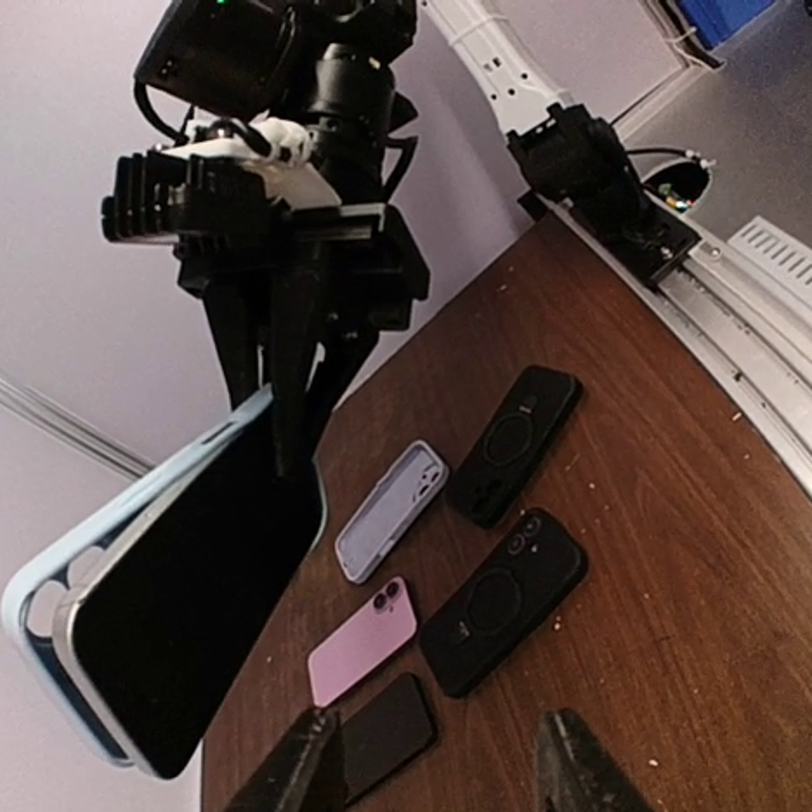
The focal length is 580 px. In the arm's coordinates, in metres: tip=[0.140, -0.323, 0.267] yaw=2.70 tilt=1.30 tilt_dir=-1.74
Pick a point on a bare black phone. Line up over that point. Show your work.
Bare black phone: at (392, 729)
Spot straight below the gripper: (786, 786)
Gap right in the image ≈ -0.284 m
Gap up in the image ≈ 0.098 m
Image right, in the arm's axes = (cos(yaw), sin(yaw)) = (cos(2.70), sin(2.70)) = (-0.904, 0.427)
Image up, in the arm's axes = (-sin(yaw), cos(yaw)) = (-0.427, -0.904)
Move = gap right × image right + gap up × image up = -0.284 × (-0.904, 0.427) + 0.098 × (-0.427, -0.904) = (0.215, -0.210) m
Target = tip + move = (0.140, -0.323) + (0.215, -0.210) = (0.355, -0.533) m
Length of the move = √(0.215² + (-0.210)²) = 0.301 m
Lined up to begin with (within 0.02 m)? 0.301 ≥ 0.02, so no
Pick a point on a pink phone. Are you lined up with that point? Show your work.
Pink phone: at (386, 623)
Spot straight below the gripper: (786, 786)
Gap right in the image ≈ -0.294 m
Gap up in the image ≈ 0.197 m
Image right, in the arm's axes = (cos(yaw), sin(yaw)) = (cos(2.70), sin(2.70)) = (-0.904, 0.427)
Image up, in the arm's axes = (-sin(yaw), cos(yaw)) = (-0.427, -0.904)
Move = gap right × image right + gap up × image up = -0.294 × (-0.904, 0.427) + 0.197 × (-0.427, -0.904) = (0.182, -0.304) m
Target = tip + move = (0.140, -0.323) + (0.182, -0.304) = (0.322, -0.627) m
Length of the move = √(0.182² + (-0.304)²) = 0.354 m
Lined up (within 0.02 m)? 0.354 ≥ 0.02, so no
